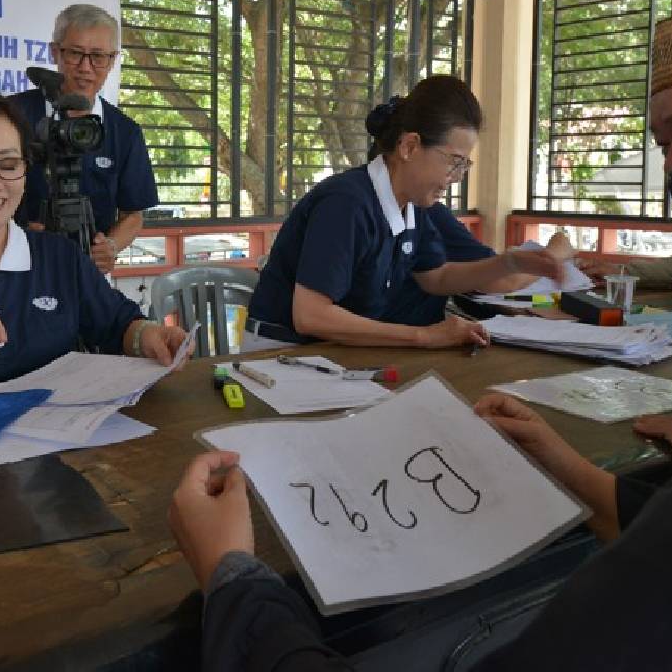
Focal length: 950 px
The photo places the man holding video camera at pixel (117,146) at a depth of 223.0 centimetres.
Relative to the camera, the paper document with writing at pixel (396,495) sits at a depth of 84.6 centimetres.
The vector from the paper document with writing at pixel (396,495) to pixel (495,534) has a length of 9.0 centimetres.
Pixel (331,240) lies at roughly 164.2 centimetres from the camera.
